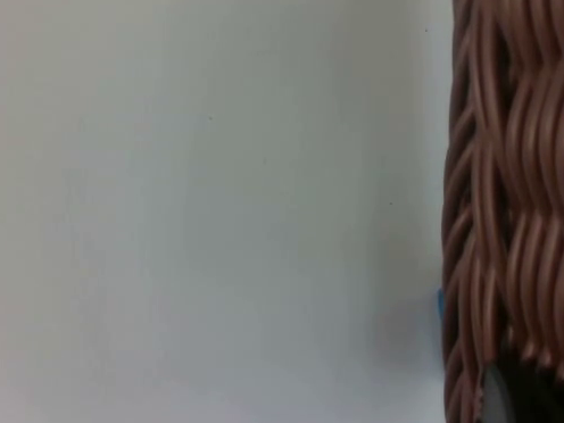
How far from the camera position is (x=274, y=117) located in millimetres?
303

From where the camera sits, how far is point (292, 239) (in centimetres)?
31.0

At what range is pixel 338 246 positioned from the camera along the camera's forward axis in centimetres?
32.1

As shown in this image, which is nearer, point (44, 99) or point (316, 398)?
point (44, 99)

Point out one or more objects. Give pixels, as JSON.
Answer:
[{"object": "basket", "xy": [530, 183]}]

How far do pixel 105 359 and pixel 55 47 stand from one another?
0.12 m

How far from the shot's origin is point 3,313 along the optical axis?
0.838ft

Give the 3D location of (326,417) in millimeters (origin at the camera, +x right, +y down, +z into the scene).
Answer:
(21, 95, 322)

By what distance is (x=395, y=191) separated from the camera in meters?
0.34

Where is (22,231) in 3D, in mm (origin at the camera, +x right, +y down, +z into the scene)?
(-95, 7, 257)

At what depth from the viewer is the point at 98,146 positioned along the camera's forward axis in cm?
26.9

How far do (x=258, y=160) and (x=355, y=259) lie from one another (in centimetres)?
6.8

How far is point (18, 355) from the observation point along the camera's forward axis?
258 mm

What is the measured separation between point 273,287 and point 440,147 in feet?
0.37

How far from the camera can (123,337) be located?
0.904 feet

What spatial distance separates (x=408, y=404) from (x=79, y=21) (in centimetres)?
23.0

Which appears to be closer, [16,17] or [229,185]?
[16,17]
